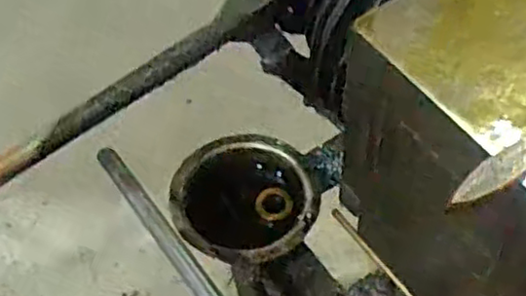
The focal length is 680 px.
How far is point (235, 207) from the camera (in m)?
0.611
